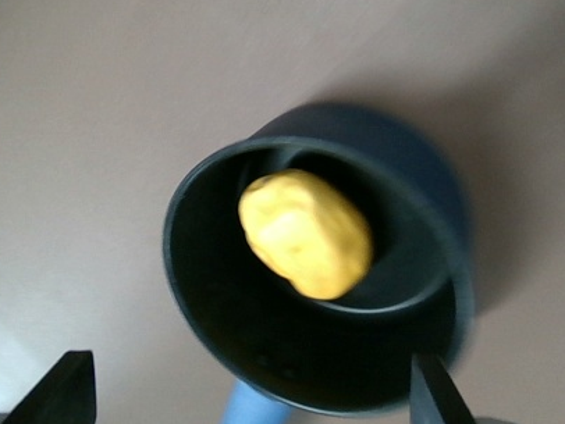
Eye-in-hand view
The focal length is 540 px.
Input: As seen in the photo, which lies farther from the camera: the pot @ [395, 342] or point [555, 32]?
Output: The pot @ [395, 342]
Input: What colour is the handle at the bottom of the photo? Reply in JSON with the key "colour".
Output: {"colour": "blue"}
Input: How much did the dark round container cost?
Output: I can't tell its price from the photo.
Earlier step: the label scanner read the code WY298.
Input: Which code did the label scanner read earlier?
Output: WY298
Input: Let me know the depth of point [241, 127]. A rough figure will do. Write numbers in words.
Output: Thirty-five centimetres
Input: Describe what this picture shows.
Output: A lumpy yellow object sits inside a dark pot with a blue handle on a plain greyish-beige surface, with the gripper's dark fingertips at the bottom edge.
